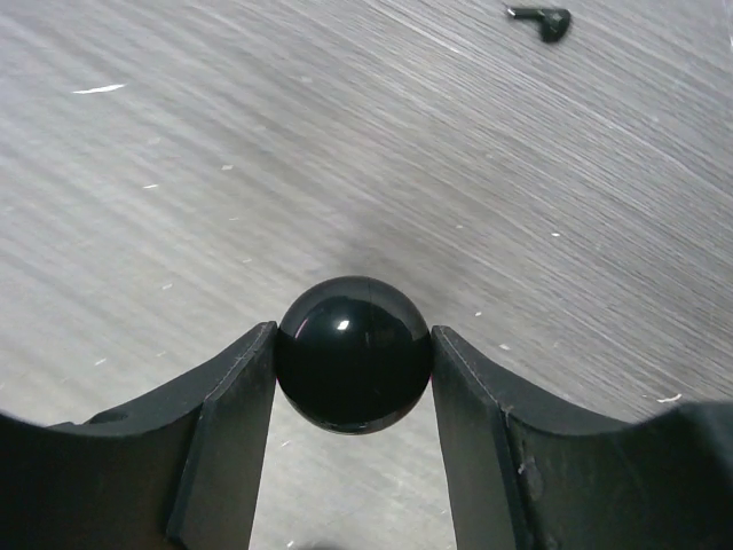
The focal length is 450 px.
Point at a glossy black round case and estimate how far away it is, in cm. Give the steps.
Position in the image: (353, 356)
Endpoints: (275, 355), (432, 355)
Apparent size = 432 - 275 = 157 px
Real size: about 4.7 cm
Depth = focal length * real size / apparent size = 450 * 4.7 / 157 = 13.5 cm
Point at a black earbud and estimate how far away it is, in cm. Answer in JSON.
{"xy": [541, 20], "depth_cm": 23.6}
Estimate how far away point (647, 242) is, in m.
0.232
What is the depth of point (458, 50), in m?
0.238
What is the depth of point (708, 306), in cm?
23.0
